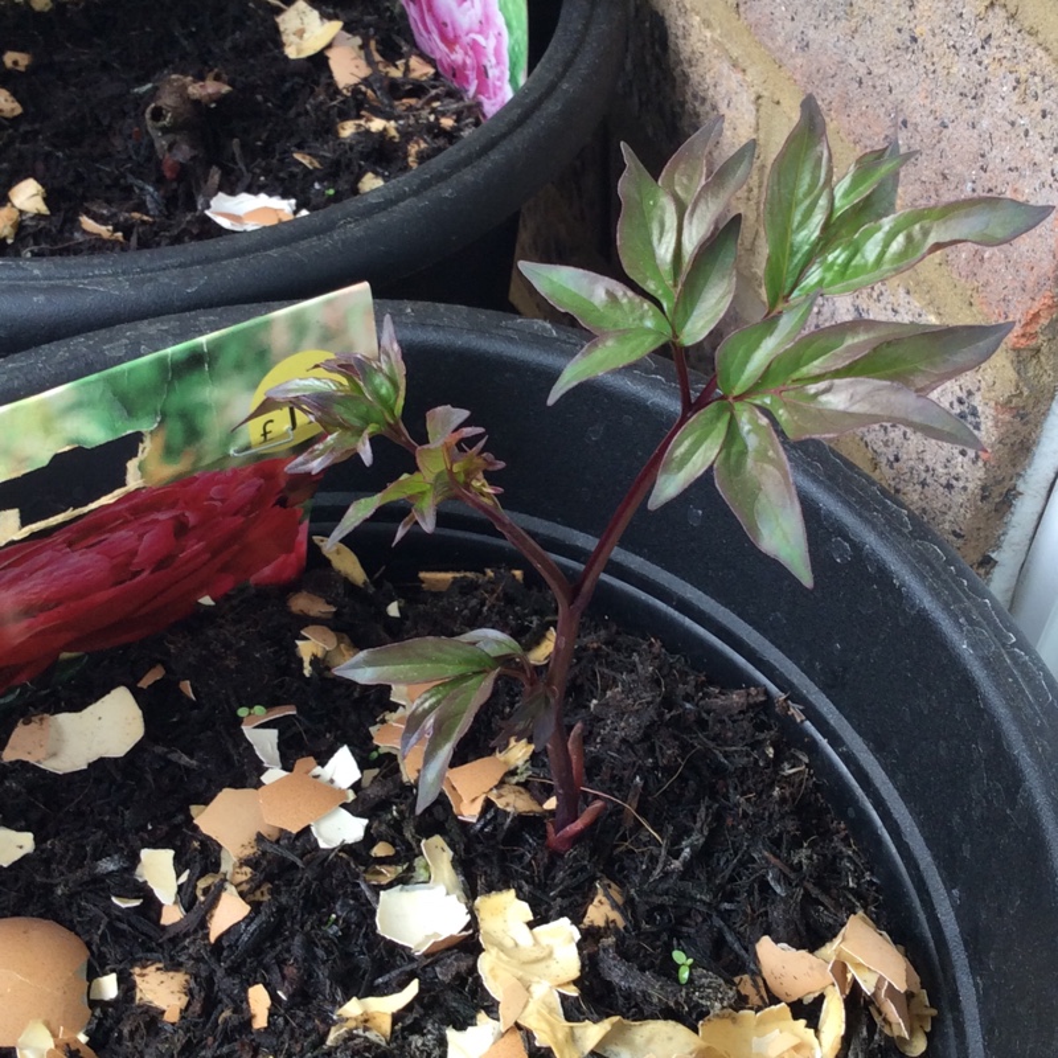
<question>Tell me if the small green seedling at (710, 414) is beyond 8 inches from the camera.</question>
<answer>yes</answer>
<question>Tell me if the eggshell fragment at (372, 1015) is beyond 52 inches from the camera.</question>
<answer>no</answer>
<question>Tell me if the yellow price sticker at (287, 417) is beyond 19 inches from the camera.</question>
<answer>yes</answer>
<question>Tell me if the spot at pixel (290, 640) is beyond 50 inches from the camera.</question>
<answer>no</answer>
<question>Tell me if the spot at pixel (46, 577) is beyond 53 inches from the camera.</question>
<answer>no</answer>
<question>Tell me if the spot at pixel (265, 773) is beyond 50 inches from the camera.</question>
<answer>no</answer>
